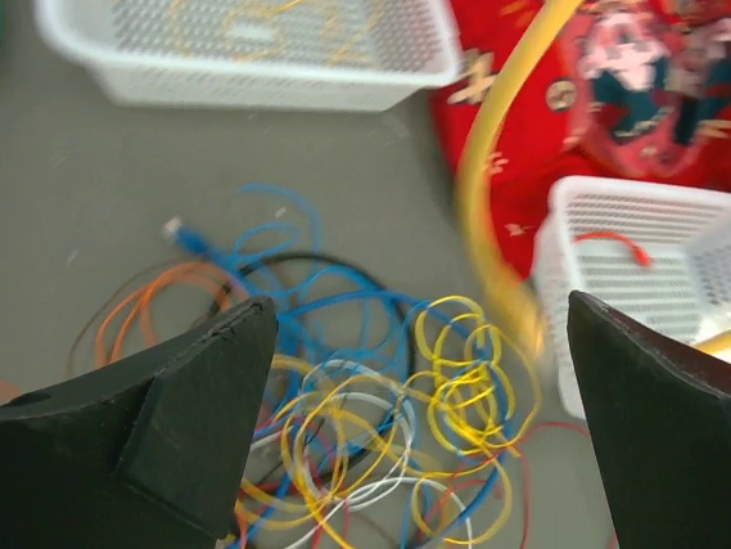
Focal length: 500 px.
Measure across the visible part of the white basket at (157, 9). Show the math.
Real size ≈ 35.8 cm
Edge pixels: (37, 21), (452, 21)
Apparent size = 452 - 37 = 415 px
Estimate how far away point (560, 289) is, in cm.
49.5
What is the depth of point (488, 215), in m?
0.54
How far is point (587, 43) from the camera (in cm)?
54.0
